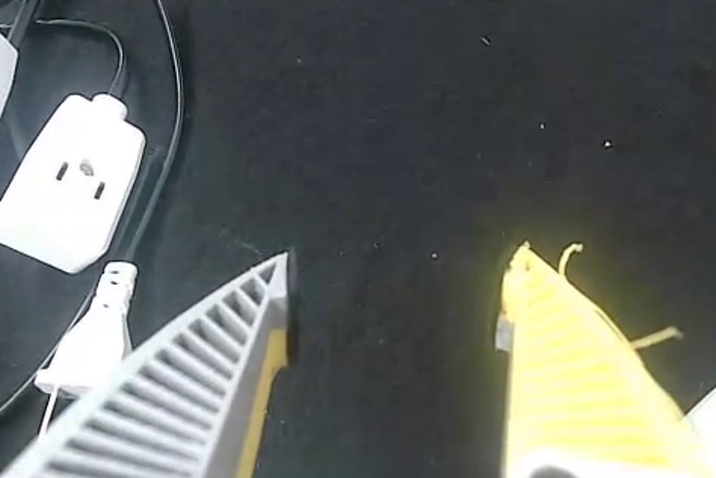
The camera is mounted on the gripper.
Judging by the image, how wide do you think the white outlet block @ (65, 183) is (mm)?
Close to 32 mm.
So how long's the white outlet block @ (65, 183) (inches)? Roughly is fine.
Best guess, 2 in.
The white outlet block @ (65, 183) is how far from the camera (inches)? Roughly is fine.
Approximately 8 in.
